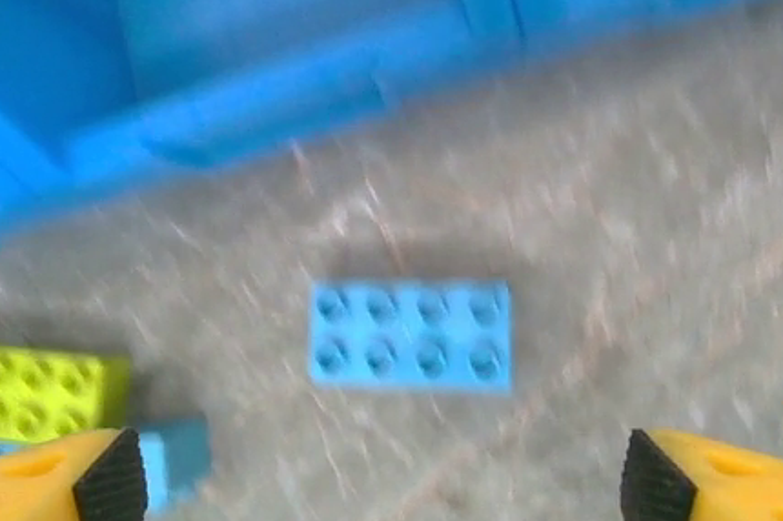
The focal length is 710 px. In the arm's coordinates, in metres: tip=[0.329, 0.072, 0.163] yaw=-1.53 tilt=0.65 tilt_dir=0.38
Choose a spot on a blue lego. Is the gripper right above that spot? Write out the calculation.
Blue lego: pixel (410, 336)
Where the gripper would land: (486, 375)
Offset right in the image ≈ -0.024 m
Offset up in the image ≈ 0.012 m
Image right, in the arm's axes = (cos(yaw), sin(yaw)) = (cos(-1.53), sin(-1.53)) = (0.041, -0.999)
Image up, in the arm's axes = (-sin(yaw), cos(yaw)) = (0.999, 0.041)
Move = offset right × image right + offset up × image up = -0.024 × (0.041, -0.999) + 0.012 × (0.999, 0.041) = (0.011, 0.024) m
Goal = tip + move = (0.329, 0.072) + (0.011, 0.024) = (0.340, 0.096) m
Length of the move = √(0.011² + 0.024²) = 0.026 m
Lined up (within 0.02 m)? 0.026 ≥ 0.02, so no
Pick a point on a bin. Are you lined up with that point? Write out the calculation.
Bin: pixel (246, 110)
Where the gripper would land: (486, 375)
Offset right in the image ≈ -0.063 m
Offset up in the image ≈ 0.078 m
Image right, in the arm's axes = (cos(yaw), sin(yaw)) = (cos(-1.53), sin(-1.53)) = (0.041, -0.999)
Image up, in the arm's axes = (-sin(yaw), cos(yaw)) = (0.999, 0.041)
Move = offset right × image right + offset up × image up = -0.063 × (0.041, -0.999) + 0.078 × (0.999, 0.041) = (0.075, 0.066) m
Goal = tip + move = (0.329, 0.072) + (0.075, 0.066) = (0.404, 0.138) m
Length of the move = √(0.075² + 0.066²) = 0.100 m
Lined up (within 0.02 m)? 0.100 ≥ 0.02, so no
